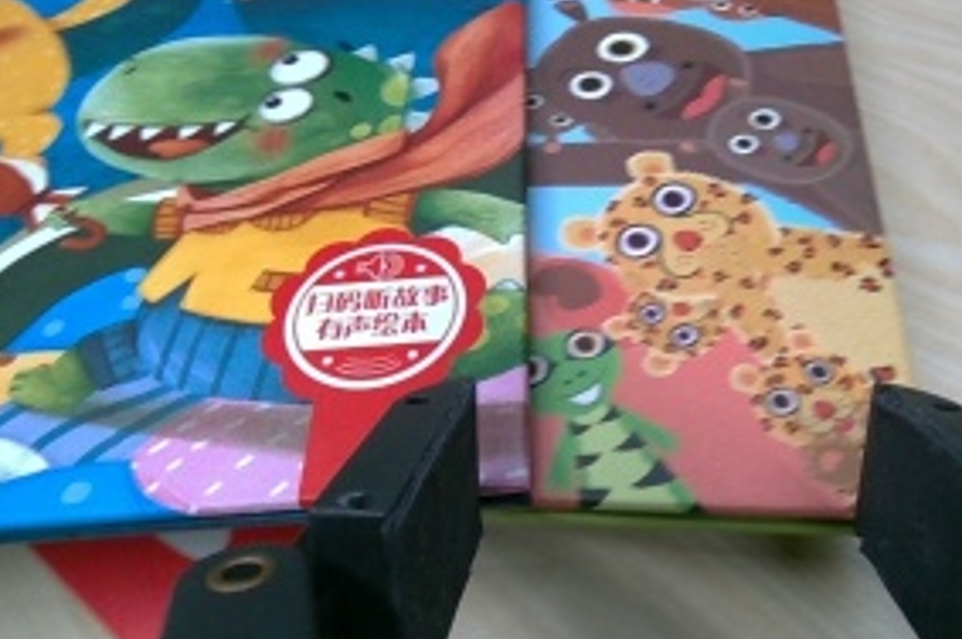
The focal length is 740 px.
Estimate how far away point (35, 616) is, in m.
0.14
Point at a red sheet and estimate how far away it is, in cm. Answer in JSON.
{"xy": [113, 582], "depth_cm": 14.2}
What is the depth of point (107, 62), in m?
0.16
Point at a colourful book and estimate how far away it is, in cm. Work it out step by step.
Position in the image: (708, 260)
Endpoints: (535, 244), (882, 244)
Size in pixels = 882 − 535 = 347 px
Real size ≈ 6.5 cm
Distance from the camera = focal length × real size / size in pixels = 740 × 6.5 / 347 = 13.9 cm
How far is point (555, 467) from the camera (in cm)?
11.5
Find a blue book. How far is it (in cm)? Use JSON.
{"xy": [134, 226], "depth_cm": 12.5}
